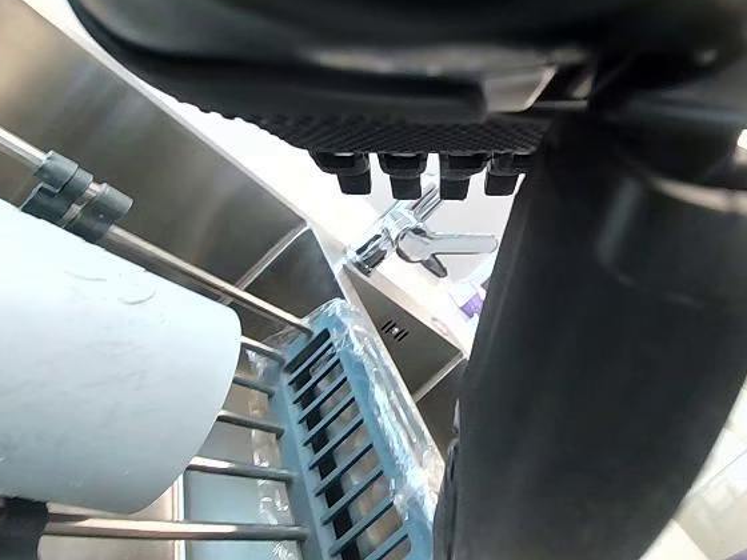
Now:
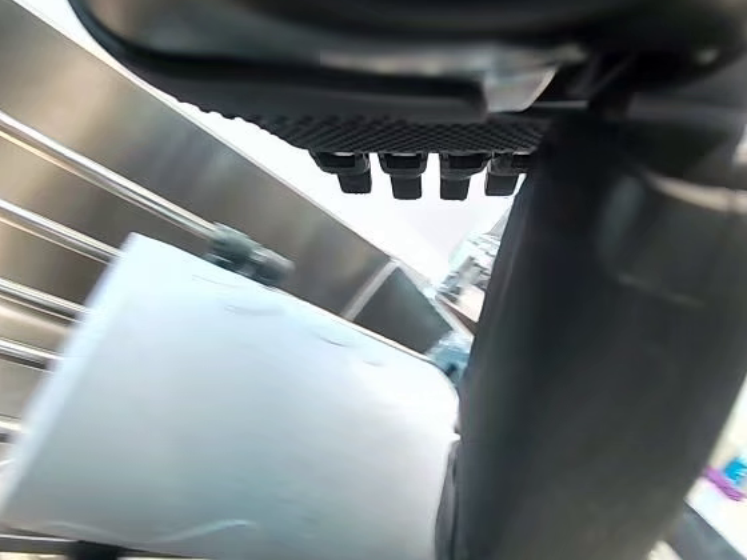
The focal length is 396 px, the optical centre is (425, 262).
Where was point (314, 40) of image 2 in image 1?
on the gripper
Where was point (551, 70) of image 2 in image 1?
on the gripper
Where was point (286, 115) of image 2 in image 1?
on the gripper
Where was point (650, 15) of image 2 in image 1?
on the gripper
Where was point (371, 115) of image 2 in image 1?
on the gripper
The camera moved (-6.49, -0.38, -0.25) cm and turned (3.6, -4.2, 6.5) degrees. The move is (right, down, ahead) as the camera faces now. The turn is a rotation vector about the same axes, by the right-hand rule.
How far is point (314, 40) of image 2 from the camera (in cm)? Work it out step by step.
Same point in image 1: it moves with the camera, so can't triangulate
Depth by eye ≈ 4.4 cm
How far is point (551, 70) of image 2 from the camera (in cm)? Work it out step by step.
Same point in image 1: it moves with the camera, so can't triangulate
Depth by eye ≈ 4.6 cm
